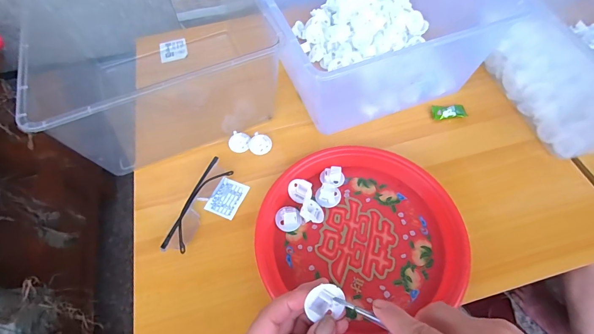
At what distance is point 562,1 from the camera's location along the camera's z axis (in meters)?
0.626

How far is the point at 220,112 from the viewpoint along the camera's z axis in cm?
49.5

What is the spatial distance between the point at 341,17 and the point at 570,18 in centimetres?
48.4

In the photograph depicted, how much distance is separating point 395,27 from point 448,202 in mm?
311

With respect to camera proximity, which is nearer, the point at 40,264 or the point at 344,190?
the point at 344,190

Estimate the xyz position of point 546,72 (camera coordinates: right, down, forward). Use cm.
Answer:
(36.2, -13.7, 45.7)

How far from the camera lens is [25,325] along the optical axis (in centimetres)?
46.1

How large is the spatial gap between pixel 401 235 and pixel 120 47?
670 mm

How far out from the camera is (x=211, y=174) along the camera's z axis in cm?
42.0

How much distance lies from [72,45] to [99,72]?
151 mm

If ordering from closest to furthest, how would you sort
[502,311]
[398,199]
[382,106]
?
1. [398,199]
2. [382,106]
3. [502,311]

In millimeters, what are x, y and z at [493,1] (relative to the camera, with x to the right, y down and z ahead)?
(297, -251, 477)

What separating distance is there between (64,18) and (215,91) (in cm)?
36.9

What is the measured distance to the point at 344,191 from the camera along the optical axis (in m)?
0.418

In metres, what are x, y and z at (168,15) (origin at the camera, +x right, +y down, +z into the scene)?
(-0.261, -0.310, 0.641)

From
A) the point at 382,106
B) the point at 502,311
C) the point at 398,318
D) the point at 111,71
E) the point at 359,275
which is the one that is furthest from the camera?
the point at 502,311

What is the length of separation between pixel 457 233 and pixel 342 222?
0.133m

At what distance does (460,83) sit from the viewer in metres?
0.486

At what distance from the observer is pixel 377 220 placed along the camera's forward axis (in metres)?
0.396

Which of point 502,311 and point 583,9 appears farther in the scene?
point 502,311

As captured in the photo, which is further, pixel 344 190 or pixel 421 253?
pixel 344 190

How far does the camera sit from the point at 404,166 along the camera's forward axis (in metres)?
0.410

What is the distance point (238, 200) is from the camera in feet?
1.380
